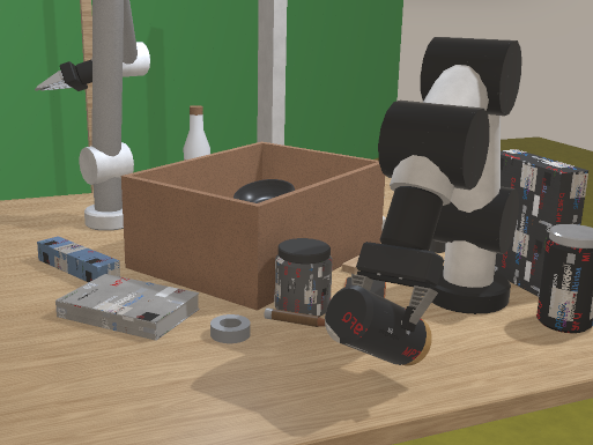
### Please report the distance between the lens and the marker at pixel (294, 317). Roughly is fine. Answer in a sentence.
The estimated depth of the marker at pixel (294, 317) from the camera is 1123 mm.

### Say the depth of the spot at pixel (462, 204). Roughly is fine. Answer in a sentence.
The range from the camera to the spot at pixel (462, 204) is 1152 mm.

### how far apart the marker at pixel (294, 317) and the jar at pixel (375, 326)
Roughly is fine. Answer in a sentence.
Measured in 3D, the distance from the marker at pixel (294, 317) to the jar at pixel (375, 326) is 273 mm.

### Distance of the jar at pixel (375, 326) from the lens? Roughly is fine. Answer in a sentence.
The distance between the lens and the jar at pixel (375, 326) is 867 mm.

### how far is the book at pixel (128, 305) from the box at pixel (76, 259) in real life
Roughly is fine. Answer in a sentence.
The actual distance between the box at pixel (76, 259) and the book at pixel (128, 305) is close to 214 mm.

